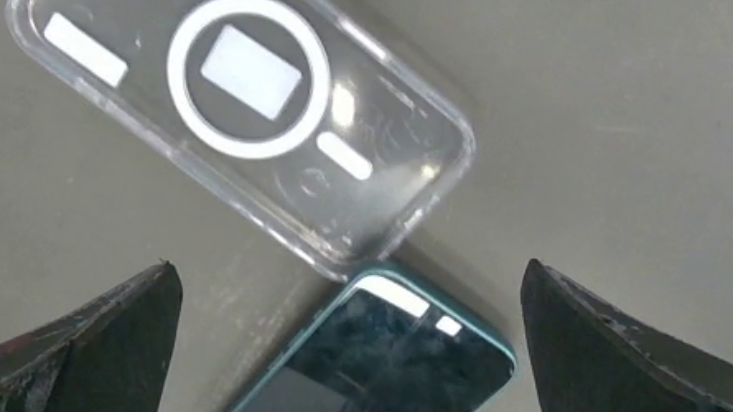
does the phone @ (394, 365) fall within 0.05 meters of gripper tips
no
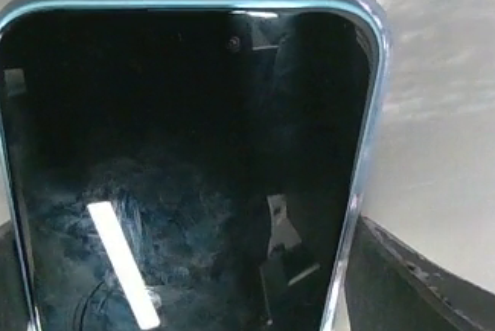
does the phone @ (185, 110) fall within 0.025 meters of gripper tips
no
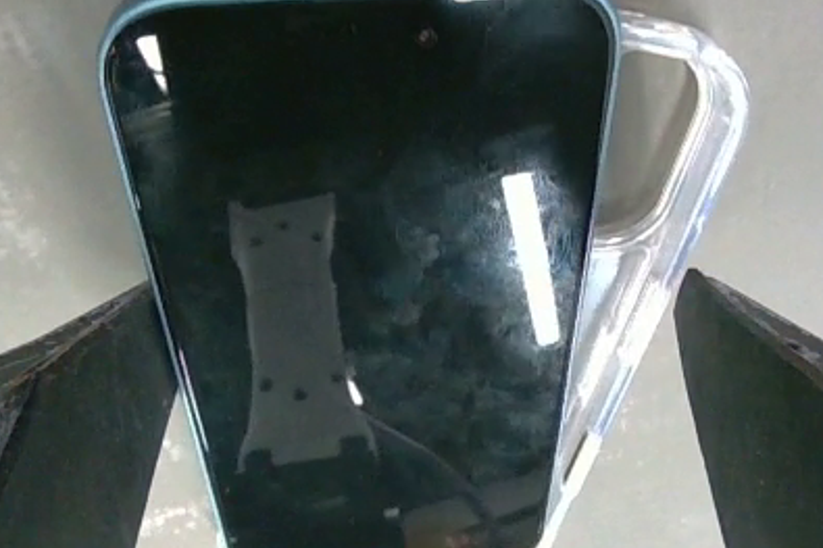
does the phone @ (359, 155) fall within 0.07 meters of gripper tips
yes
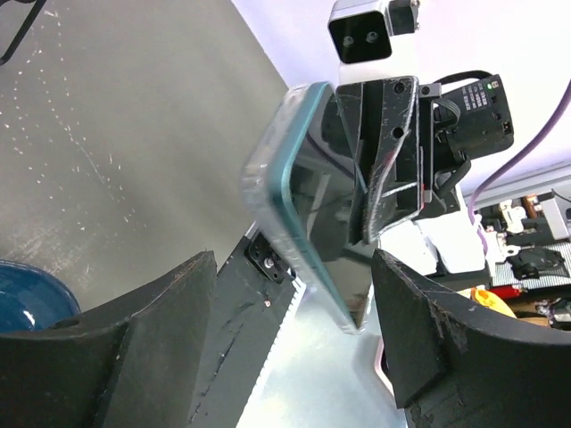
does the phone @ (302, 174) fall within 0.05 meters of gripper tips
yes
